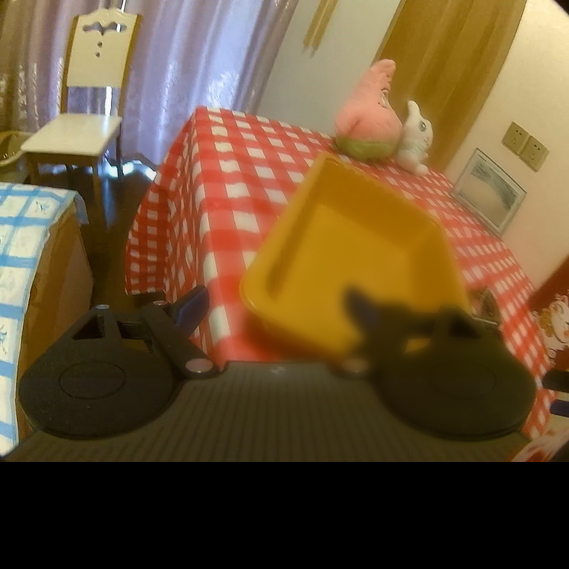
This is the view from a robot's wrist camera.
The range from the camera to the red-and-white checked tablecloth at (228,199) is 30 cm.
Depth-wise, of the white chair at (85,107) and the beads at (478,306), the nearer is the beads.
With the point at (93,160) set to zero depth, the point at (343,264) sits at -52 cm.
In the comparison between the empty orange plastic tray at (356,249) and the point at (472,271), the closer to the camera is the empty orange plastic tray at (356,249).
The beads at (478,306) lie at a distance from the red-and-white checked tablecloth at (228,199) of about 43 cm.
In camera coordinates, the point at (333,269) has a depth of 28 cm.
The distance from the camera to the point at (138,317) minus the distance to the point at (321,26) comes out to -63 cm.
